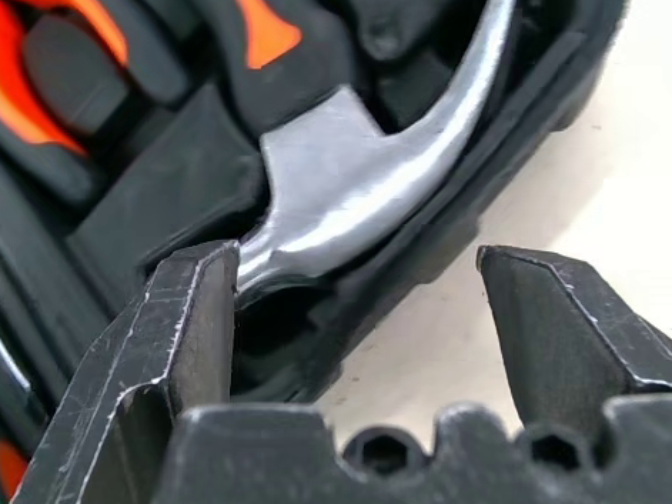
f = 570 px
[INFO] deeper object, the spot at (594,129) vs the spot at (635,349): spot at (594,129)
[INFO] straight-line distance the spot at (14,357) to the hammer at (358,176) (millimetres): 103
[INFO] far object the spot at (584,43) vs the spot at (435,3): spot at (435,3)
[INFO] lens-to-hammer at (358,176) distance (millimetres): 114
